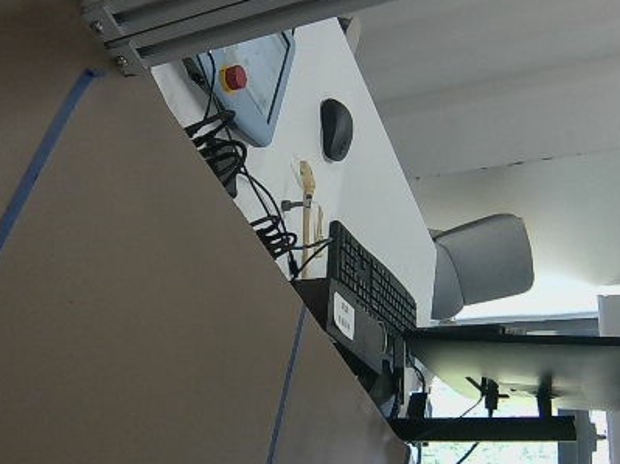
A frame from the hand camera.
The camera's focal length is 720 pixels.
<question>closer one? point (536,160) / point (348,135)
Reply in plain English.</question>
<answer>Closer: point (348,135)</answer>
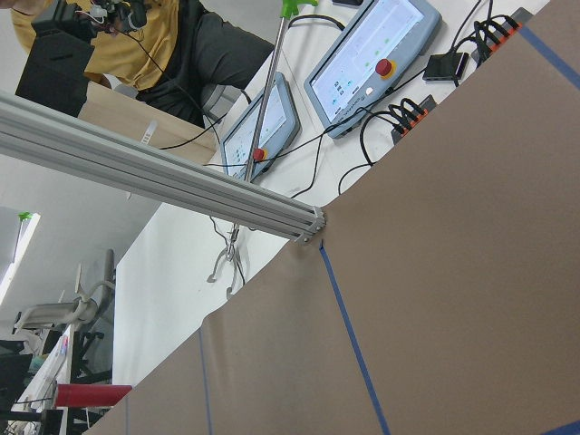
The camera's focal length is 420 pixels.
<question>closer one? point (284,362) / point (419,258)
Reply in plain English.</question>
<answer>Closer: point (419,258)</answer>
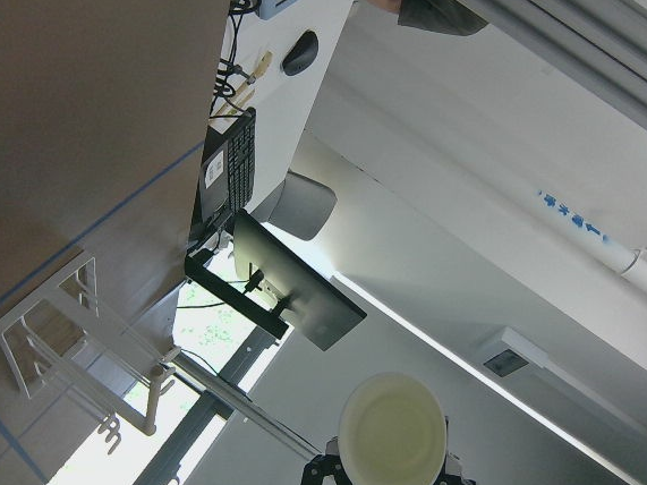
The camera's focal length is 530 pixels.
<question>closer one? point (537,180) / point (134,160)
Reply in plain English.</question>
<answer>Closer: point (134,160)</answer>
